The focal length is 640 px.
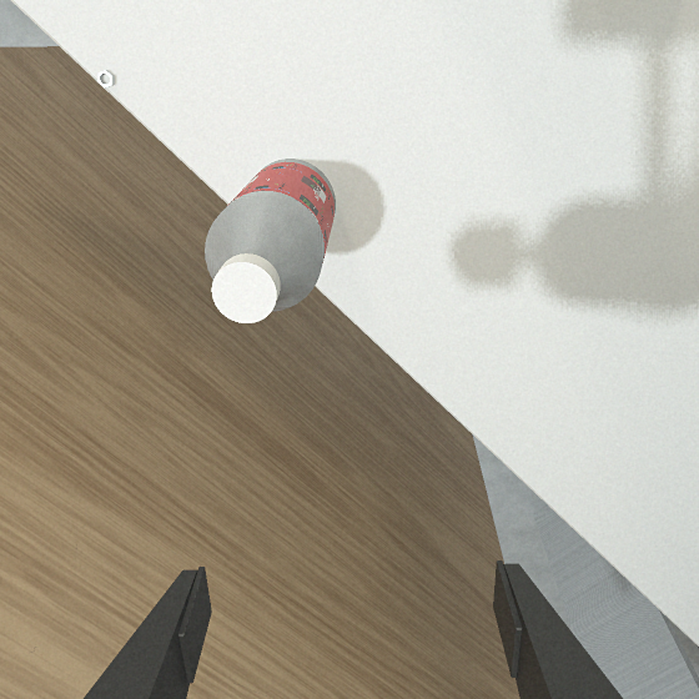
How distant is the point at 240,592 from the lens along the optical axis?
0.539 metres

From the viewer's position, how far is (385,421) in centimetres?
103.2

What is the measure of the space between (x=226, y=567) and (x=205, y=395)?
0.209 metres

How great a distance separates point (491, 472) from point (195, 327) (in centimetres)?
108.9

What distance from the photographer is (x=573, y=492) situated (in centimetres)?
56.1

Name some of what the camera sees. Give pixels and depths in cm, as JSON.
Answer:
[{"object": "bottle", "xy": [271, 241], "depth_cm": 31.5}, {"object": "nut", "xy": [110, 75], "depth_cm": 42.5}]

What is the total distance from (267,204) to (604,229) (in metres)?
0.261

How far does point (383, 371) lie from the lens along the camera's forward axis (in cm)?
119.0

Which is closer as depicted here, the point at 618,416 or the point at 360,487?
the point at 618,416

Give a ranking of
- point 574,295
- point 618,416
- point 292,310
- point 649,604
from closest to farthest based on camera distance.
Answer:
1. point 574,295
2. point 618,416
3. point 292,310
4. point 649,604

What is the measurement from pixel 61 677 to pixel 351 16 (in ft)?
1.454

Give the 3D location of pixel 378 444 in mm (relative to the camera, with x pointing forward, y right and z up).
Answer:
(952, 43, -141)

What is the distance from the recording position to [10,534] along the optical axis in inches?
16.49

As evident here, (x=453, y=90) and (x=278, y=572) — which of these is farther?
(x=278, y=572)

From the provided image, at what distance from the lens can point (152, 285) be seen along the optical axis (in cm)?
76.9

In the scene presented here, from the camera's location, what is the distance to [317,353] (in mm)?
1009

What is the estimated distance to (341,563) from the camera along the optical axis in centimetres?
67.7

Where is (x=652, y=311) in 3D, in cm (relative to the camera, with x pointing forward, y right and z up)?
(48.7, 22.9, 2.9)
